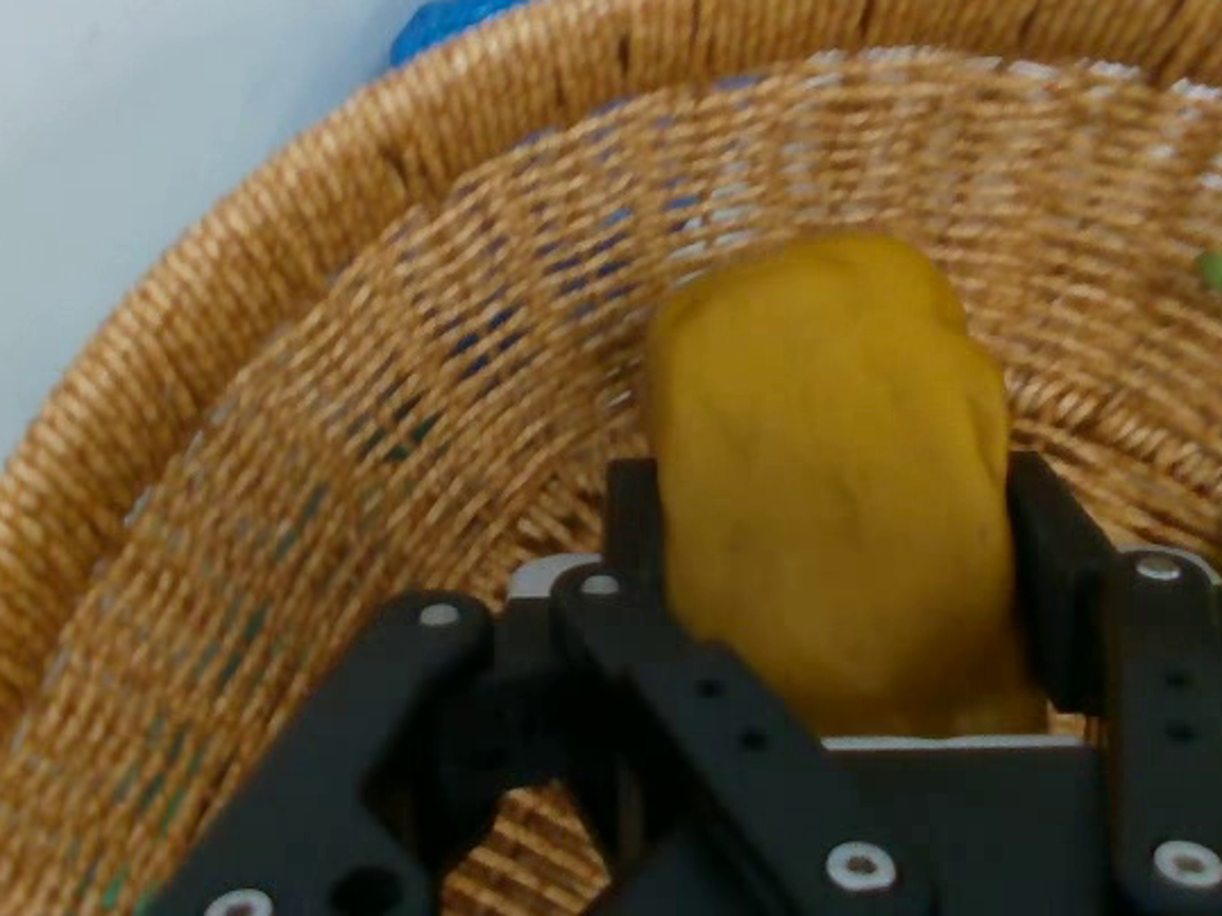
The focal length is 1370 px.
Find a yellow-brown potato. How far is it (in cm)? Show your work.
Position in the image: (830, 443)
Opposite edges: (665, 516), (1005, 472)
Apparent span = √((1005 − 665)² + (516 − 472)²) = 343 px
True span ≈ 4.3 cm
Depth = focal length × true span ÷ apparent span = 1370 × 4.3 ÷ 343 = 17.2 cm
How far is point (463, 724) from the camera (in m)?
0.14
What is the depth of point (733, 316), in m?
0.18
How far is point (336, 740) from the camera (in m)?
0.12
